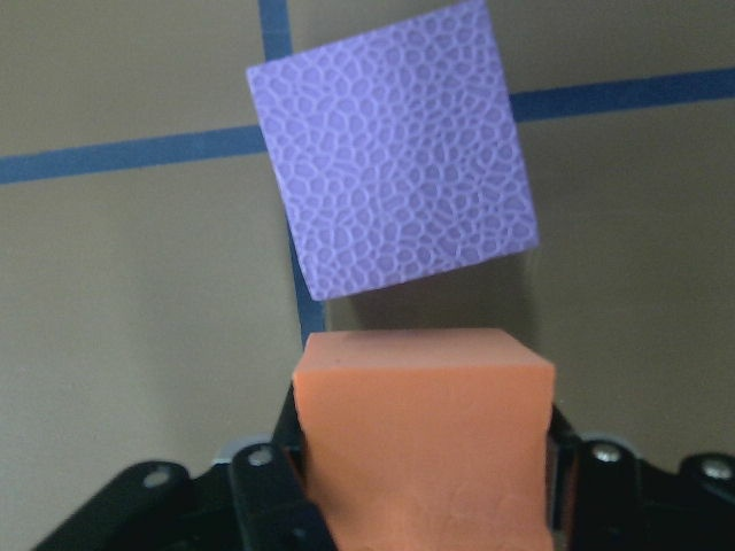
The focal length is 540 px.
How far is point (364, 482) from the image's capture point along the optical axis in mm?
124

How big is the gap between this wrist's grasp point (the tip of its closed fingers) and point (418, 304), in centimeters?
4.9

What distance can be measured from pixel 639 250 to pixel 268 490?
0.512 feet

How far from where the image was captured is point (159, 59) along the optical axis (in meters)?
0.191

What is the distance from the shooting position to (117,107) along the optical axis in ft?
0.637

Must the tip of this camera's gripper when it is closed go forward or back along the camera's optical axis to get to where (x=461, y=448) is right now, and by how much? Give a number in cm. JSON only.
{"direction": "back", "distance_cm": 3.6}

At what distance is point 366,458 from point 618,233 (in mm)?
126

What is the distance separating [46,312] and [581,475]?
0.655 feet

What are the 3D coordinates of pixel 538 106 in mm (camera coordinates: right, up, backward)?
(56, 58, -186)

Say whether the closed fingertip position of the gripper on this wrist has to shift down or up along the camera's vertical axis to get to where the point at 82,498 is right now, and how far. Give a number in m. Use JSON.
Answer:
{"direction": "down", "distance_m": 0.054}

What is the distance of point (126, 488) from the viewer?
9.8 cm

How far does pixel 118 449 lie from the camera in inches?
8.51

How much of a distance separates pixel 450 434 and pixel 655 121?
135mm

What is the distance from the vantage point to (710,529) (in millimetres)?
95

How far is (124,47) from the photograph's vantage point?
0.626 ft

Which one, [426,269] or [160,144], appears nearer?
[426,269]

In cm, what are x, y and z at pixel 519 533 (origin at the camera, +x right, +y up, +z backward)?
(3.3, -6.0, -12.4)

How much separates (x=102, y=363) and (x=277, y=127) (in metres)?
0.136

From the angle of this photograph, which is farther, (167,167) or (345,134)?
(167,167)

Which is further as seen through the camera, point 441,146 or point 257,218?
point 257,218

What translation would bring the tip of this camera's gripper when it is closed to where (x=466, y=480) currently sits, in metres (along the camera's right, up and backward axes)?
(0.009, -0.009, 0.036)

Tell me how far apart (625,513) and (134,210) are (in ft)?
0.603

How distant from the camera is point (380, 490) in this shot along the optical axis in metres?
0.124

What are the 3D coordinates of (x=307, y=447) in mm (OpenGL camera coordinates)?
(-16, -40, -124)

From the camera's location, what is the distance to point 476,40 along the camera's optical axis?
0.406ft
